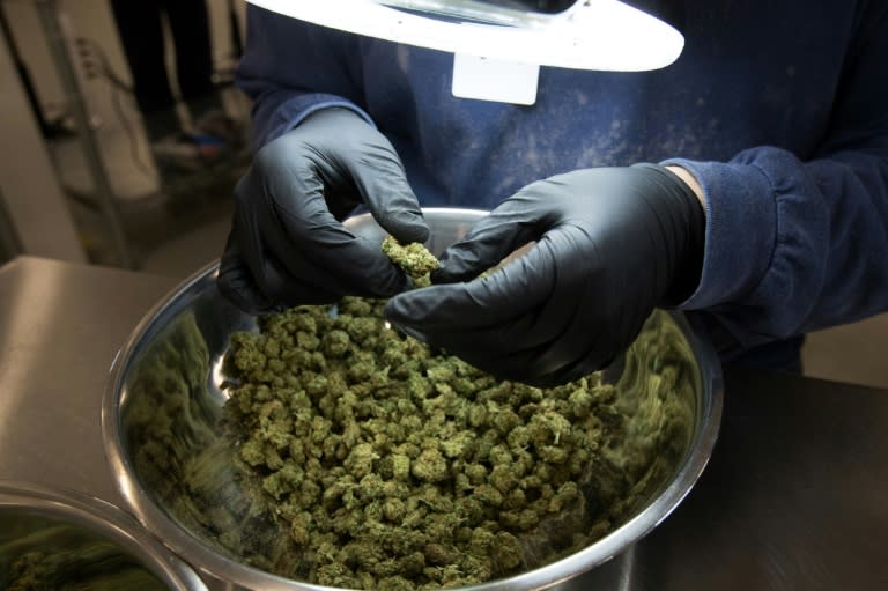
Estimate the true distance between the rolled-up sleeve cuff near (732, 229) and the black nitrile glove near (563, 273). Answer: 11.1 centimeters.
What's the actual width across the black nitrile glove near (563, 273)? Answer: 10.7 centimeters.
